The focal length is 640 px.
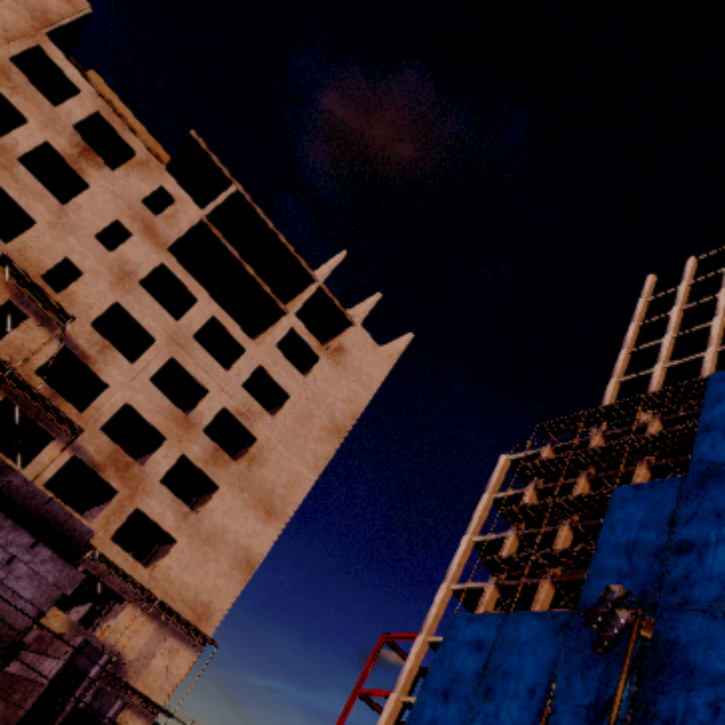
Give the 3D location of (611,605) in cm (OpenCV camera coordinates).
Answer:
(784, 766, 1880)

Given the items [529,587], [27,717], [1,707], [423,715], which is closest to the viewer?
[27,717]

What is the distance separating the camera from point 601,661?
81.8 feet

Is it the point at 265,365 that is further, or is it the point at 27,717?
the point at 265,365

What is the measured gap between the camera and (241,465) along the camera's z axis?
37.8 meters

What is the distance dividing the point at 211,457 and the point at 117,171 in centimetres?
1702

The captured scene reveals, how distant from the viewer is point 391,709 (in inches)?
1336

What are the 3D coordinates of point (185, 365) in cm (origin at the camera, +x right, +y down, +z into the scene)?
(-1011, 49, 3776)

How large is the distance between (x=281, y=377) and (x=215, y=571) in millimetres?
13099

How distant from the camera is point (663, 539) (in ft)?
93.5

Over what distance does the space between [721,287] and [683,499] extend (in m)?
30.7

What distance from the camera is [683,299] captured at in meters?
56.8

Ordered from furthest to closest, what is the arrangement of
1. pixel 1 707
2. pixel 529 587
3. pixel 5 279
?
pixel 529 587, pixel 5 279, pixel 1 707

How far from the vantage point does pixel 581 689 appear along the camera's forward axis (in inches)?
963

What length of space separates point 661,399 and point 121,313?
106 feet

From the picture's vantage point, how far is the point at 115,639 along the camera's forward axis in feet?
99.1

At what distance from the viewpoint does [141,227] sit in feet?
128

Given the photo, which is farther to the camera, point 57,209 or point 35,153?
point 35,153

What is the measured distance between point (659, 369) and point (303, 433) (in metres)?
29.0

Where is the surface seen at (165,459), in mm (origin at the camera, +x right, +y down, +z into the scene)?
(-10722, 5536, 35050)

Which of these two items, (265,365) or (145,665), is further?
(265,365)

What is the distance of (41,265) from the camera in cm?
3462

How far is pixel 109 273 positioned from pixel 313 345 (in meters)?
13.4
